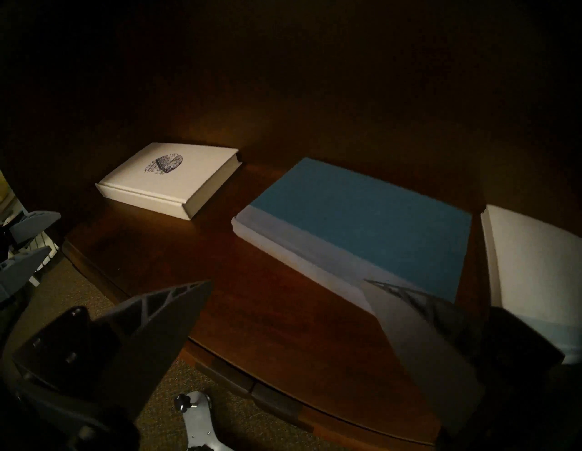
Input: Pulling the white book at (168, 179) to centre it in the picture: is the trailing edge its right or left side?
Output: Left.
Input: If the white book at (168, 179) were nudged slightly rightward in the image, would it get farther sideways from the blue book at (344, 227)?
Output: No.
